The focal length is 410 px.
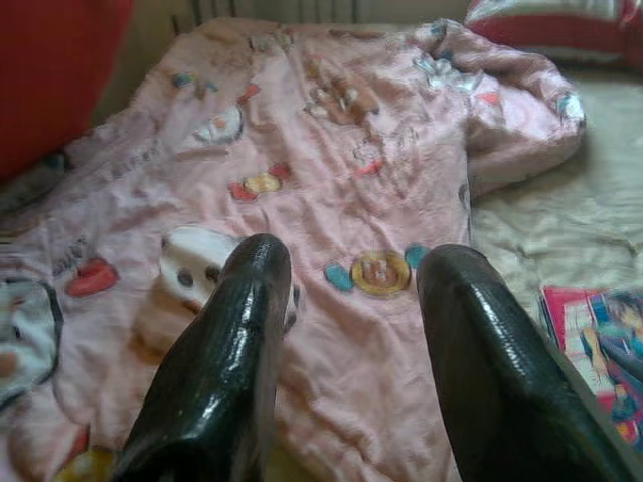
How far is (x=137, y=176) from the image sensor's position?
2.316 ft

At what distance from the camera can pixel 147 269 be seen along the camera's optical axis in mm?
571

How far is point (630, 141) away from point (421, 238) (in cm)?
57.5

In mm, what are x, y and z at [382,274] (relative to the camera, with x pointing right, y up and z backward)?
(78, -43, -524)

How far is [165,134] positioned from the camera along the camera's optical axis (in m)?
0.811

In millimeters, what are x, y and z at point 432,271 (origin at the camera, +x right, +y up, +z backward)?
(25, -7, -94)

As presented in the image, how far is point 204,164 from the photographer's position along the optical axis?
75.2 centimetres

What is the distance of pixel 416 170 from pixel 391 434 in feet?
1.256

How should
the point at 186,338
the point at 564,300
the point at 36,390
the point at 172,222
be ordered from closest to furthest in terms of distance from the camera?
the point at 186,338 → the point at 36,390 → the point at 564,300 → the point at 172,222

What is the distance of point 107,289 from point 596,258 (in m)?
0.692

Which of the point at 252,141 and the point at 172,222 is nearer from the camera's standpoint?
the point at 172,222

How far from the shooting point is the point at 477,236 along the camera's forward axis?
2.000 feet

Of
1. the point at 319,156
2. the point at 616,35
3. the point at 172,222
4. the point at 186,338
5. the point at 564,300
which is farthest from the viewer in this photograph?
the point at 616,35

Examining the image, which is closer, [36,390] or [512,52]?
[36,390]

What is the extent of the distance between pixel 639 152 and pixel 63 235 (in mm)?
1023

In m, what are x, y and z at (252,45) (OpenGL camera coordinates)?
(-0.205, 0.574, -1.187)

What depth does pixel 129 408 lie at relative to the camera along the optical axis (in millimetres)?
395

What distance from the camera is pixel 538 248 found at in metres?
0.601

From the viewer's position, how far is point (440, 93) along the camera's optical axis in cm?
93.8

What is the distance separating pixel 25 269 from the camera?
0.553 meters

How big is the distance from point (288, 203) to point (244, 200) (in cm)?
9.0

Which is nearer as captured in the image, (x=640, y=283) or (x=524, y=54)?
(x=640, y=283)

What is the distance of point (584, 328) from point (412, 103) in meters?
0.586
